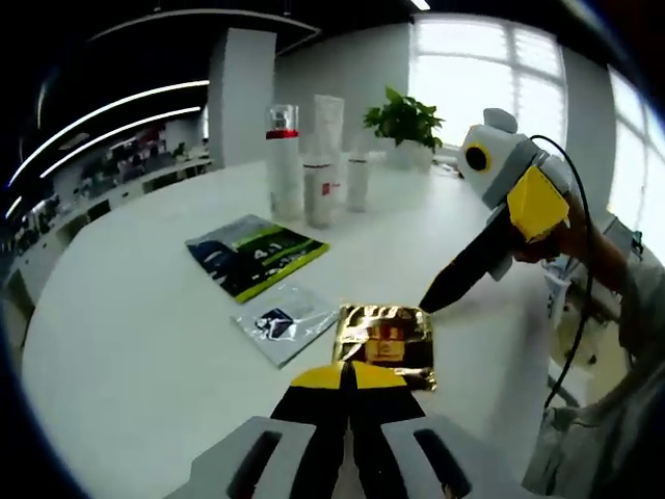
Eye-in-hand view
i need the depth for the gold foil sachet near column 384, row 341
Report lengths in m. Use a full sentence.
The z-distance from the camera to the gold foil sachet near column 384, row 341 is 0.138 m.

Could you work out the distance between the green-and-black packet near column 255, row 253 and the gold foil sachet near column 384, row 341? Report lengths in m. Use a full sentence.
Measured in 3D, the distance from the green-and-black packet near column 255, row 253 to the gold foil sachet near column 384, row 341 is 0.163 m.

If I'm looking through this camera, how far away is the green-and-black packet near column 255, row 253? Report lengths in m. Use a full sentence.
The green-and-black packet near column 255, row 253 appears at a camera distance of 0.224 m.

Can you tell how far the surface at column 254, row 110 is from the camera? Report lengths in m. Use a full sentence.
The surface at column 254, row 110 appears at a camera distance of 2.067 m.

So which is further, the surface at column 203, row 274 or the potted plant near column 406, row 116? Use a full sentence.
Given the surface at column 203, row 274 and the potted plant near column 406, row 116, the farther one from the lens is the potted plant near column 406, row 116.

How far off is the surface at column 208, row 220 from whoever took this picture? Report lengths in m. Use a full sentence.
Relative to the camera, the surface at column 208, row 220 sits at a depth of 0.310 m.

